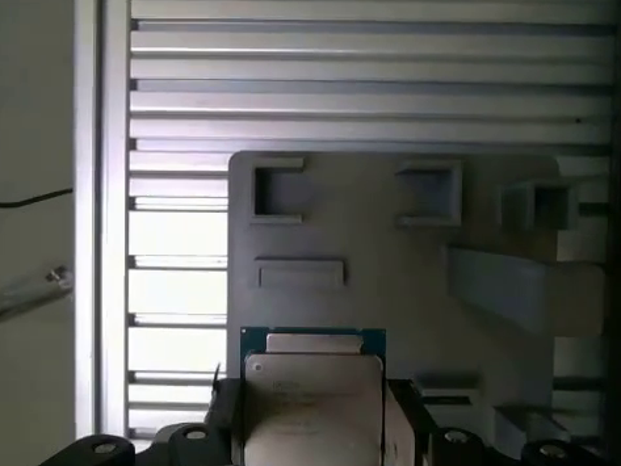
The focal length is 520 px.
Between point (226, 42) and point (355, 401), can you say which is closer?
point (355, 401)

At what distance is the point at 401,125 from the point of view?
35.2 centimetres

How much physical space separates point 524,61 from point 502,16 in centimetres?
3.3

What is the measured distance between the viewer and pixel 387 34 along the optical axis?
13.77 inches

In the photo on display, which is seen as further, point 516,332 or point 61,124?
point 61,124

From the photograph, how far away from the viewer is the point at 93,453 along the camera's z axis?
9.9cm

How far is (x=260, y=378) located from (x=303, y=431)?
2.1cm

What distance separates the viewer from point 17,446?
1.175 m

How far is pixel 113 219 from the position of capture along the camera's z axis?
0.342m

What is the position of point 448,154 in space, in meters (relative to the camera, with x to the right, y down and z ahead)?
(0.090, -0.052, 0.350)

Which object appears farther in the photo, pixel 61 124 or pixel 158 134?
pixel 61 124

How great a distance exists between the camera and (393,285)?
1.140 feet

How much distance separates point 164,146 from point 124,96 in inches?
1.69

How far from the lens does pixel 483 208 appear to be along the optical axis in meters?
0.349

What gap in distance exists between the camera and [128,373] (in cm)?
34.7

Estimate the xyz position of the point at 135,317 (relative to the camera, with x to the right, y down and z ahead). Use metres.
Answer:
(-0.120, 0.058, 0.348)

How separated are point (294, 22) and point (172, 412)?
0.906 ft

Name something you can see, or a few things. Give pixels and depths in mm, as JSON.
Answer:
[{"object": "cpu", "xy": [314, 411], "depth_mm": 157}, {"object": "slatted table", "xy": [378, 49], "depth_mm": 350}, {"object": "grey fixture", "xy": [378, 235], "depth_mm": 346}]
